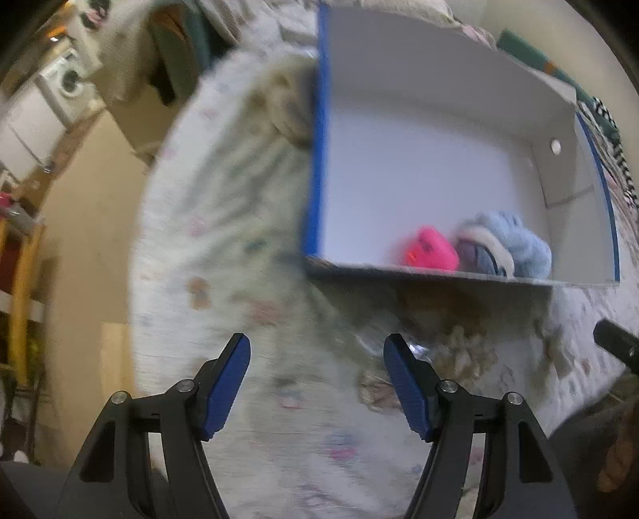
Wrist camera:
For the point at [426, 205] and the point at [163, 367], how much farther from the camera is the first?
About 2.2 inches.
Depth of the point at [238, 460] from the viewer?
The depth is 5.7 inches.
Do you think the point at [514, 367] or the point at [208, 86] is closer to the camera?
The point at [514, 367] is in front.
